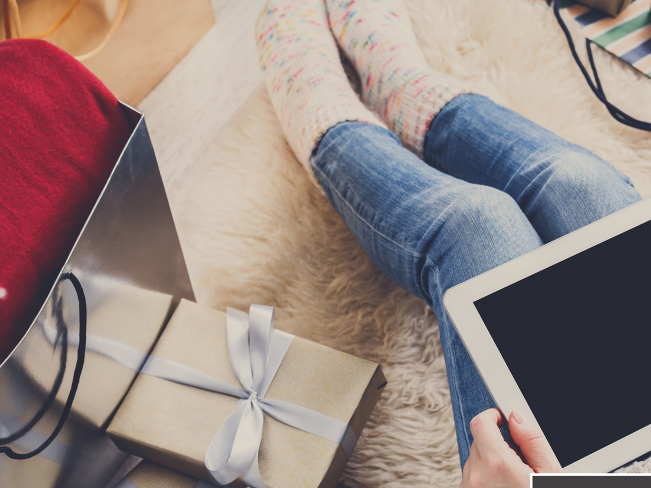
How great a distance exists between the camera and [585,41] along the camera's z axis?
106cm

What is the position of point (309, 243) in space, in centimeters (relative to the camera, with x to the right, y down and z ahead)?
(-2, 0, 97)

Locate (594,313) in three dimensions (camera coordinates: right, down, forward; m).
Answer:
(0.24, 0.06, 0.55)

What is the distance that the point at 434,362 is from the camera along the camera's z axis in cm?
86

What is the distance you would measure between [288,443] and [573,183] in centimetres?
43

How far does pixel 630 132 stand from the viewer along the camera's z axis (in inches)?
39.0

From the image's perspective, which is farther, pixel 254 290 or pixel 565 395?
pixel 254 290

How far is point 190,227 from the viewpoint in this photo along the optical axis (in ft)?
3.37

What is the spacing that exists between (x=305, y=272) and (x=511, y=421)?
47cm

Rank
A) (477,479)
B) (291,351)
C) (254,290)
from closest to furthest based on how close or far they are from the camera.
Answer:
(477,479) → (291,351) → (254,290)

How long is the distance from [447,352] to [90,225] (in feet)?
1.23

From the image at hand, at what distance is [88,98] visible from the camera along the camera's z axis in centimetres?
66

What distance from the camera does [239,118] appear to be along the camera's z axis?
43.4 inches

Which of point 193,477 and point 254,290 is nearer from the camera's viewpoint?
point 193,477

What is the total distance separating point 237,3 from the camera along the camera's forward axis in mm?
1187

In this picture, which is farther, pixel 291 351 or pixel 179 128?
pixel 179 128

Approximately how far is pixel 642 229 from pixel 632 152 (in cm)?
47

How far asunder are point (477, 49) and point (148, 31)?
1.72ft

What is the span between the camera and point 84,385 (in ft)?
2.20

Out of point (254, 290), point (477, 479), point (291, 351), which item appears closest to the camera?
point (477, 479)

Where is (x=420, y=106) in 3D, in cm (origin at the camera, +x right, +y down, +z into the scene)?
(14, -20, 90)

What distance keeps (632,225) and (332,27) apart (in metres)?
0.68

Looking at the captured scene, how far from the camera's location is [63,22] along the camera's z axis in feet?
2.83
